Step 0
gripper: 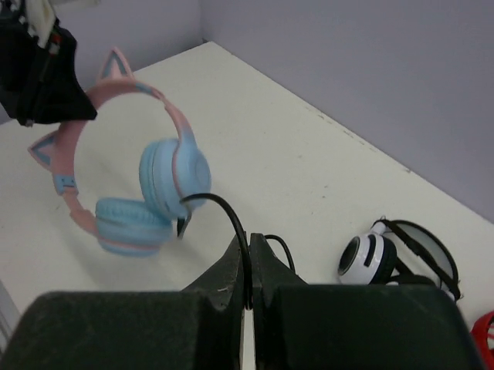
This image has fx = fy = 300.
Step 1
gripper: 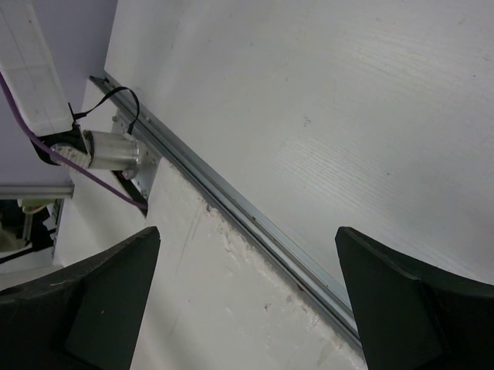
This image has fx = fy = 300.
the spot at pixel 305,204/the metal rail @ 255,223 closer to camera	The spot at pixel 305,204
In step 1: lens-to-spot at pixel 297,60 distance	31 centimeters
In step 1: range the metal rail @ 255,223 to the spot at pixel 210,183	9 centimeters
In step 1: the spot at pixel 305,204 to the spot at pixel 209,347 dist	25 centimeters
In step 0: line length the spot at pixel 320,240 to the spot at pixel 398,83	33 centimeters
